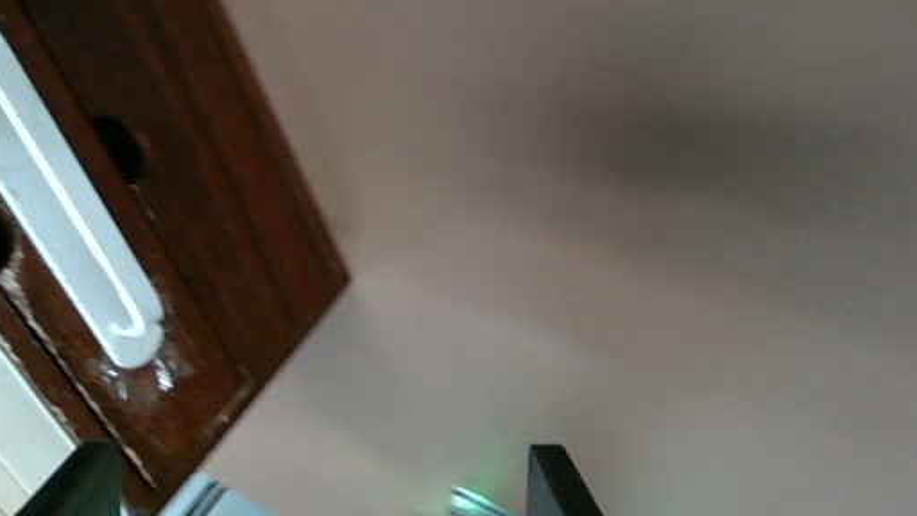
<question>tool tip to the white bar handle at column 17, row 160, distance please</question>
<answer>About 0.22 metres.</answer>
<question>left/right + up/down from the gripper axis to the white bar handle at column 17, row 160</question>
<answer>Left: 0.15 metres / up: 0.04 metres.</answer>
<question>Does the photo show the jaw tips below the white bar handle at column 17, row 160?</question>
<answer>Yes.</answer>
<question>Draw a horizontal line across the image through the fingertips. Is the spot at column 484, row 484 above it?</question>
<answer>No.</answer>
